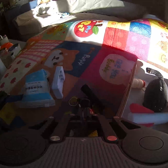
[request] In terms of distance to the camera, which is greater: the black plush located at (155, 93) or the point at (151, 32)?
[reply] It would be the point at (151, 32).
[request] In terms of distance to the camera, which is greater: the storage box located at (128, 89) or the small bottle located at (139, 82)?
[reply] It would be the small bottle.
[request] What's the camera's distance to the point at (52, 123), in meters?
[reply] Close to 0.080 meters.
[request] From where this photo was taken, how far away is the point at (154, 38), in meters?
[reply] Roughly 0.281 meters.
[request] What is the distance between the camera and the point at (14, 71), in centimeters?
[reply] 33.8 centimeters or so.
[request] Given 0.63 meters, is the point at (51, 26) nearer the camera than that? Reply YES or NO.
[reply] NO.
